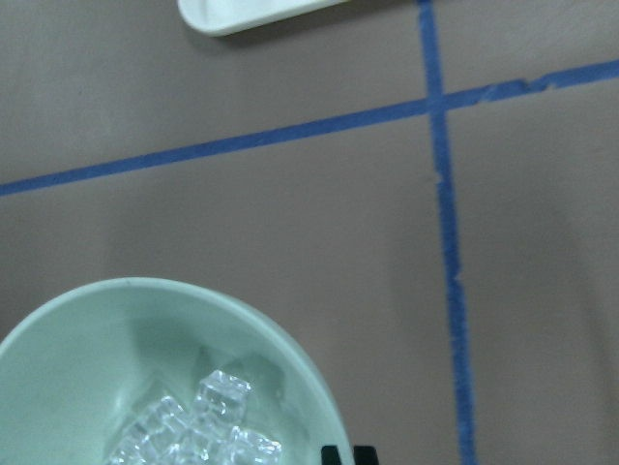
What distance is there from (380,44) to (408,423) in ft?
0.791

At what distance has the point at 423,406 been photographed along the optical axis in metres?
0.269

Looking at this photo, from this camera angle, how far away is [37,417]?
195 mm

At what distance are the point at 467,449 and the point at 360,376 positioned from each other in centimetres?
7.3

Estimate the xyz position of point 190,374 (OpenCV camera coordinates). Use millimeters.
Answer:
(-56, 66, 207)

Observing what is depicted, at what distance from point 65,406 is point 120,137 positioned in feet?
0.726

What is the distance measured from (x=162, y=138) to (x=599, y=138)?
0.956 ft

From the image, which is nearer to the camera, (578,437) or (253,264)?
(578,437)

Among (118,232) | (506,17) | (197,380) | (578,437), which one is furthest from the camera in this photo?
(118,232)

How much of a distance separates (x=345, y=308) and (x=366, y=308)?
0.043 ft

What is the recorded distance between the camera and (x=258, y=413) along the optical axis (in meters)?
0.211

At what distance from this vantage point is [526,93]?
26.5 centimetres

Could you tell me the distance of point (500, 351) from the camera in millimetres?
259

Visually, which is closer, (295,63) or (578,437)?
(578,437)

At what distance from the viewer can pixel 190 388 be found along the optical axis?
8.17 inches

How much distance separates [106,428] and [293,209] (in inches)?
6.56

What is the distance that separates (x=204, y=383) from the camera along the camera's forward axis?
207mm

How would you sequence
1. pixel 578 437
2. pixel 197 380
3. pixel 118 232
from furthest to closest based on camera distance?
1. pixel 118 232
2. pixel 578 437
3. pixel 197 380

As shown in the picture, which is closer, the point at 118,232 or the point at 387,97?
the point at 387,97

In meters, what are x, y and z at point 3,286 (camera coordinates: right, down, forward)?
(-0.261, 0.047, 0.379)

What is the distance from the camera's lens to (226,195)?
321 millimetres

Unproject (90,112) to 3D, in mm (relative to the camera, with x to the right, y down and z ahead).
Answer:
(-180, -97, 365)

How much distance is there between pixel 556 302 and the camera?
252mm
